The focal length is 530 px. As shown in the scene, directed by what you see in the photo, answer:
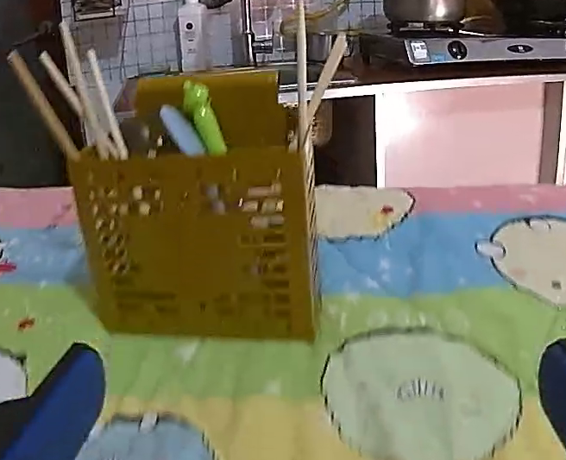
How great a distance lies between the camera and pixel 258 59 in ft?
5.161

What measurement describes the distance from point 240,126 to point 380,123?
0.907m

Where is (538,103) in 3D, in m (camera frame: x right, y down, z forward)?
(0.722, -0.352, 1.351)

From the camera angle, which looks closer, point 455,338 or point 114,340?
point 455,338

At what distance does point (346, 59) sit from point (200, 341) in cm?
131.7

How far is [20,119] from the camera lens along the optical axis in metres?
1.576

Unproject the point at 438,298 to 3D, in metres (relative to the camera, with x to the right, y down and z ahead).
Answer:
(0.110, 0.049, 0.364)

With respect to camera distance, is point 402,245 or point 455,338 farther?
point 402,245

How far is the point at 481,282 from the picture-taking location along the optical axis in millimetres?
373

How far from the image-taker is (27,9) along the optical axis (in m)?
1.439

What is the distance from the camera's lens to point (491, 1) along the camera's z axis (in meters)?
1.573

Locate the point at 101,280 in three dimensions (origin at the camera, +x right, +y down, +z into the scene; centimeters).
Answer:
(-12.4, 3.6, 34.8)

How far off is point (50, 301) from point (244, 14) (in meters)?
1.334

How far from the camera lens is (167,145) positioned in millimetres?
371

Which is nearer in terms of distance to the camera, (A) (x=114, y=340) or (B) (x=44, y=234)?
(A) (x=114, y=340)

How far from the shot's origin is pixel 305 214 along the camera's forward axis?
1.015ft

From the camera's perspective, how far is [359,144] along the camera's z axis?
4.205ft

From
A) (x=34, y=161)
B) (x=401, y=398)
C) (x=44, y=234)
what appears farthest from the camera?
(x=34, y=161)

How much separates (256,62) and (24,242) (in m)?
1.209

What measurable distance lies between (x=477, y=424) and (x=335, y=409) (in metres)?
0.077

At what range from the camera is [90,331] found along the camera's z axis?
36.1 cm

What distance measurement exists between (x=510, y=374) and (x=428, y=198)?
0.254 metres

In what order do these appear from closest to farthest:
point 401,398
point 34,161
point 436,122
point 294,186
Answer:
point 401,398 → point 294,186 → point 436,122 → point 34,161
